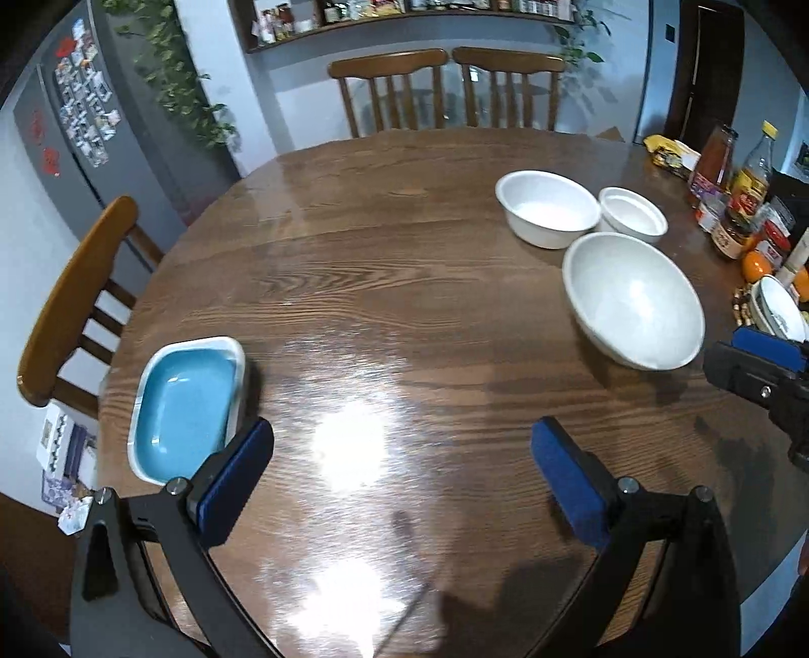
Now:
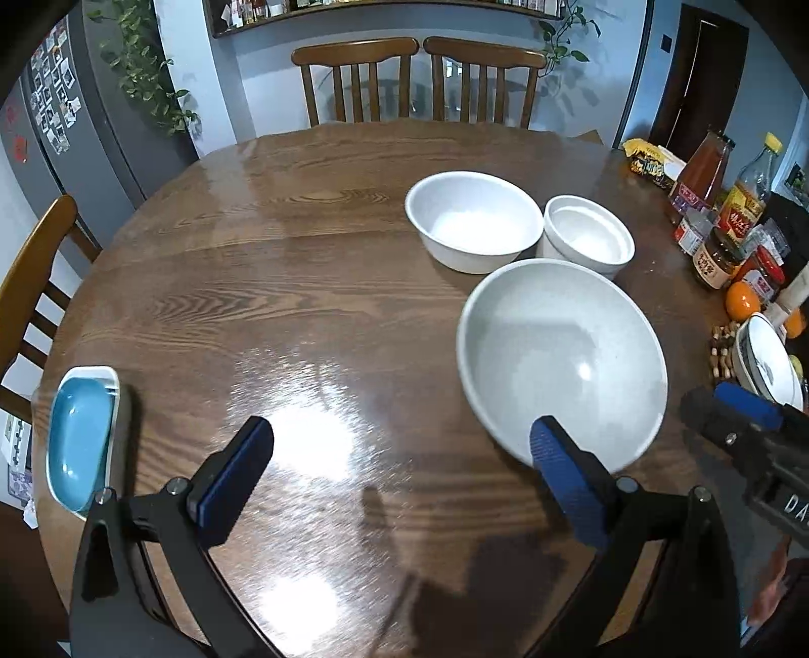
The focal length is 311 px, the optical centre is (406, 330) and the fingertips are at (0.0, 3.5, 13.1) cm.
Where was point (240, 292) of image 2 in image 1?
[353, 268]
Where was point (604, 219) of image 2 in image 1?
[642, 204]
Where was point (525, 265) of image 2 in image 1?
[595, 237]
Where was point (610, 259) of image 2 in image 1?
[651, 232]
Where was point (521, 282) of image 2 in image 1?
[593, 250]
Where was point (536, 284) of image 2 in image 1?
[604, 252]
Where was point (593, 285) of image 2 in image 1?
[643, 251]
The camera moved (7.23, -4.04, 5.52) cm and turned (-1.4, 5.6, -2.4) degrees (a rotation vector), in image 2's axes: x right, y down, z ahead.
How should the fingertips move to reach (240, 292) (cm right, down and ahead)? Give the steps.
In image 1: (353, 268)
Lens distortion: too large to triangulate
Depth by eye ≈ 25.9 cm
Right of the camera ≈ -15.4 cm
Down from the camera ≈ -3.6 cm
Offset = (right, down, depth) - fingertips = (-15.4, -3.6, 25.9) - (0.0, 3.5, 13.1) = (-15.4, -7.1, 12.8) cm
Between the fingers? no
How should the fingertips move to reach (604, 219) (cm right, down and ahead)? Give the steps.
In image 1: (642, 204)
Lens distortion: too large to triangulate
Depth by eye ≈ 22.8 cm
Right of the camera ≈ 18.2 cm
Down from the camera ≈ -10.2 cm
Offset = (right, down, depth) - fingertips = (18.2, -10.2, 22.8) - (0.0, 3.5, 13.1) = (18.2, -13.7, 9.7) cm
Between the fingers? no
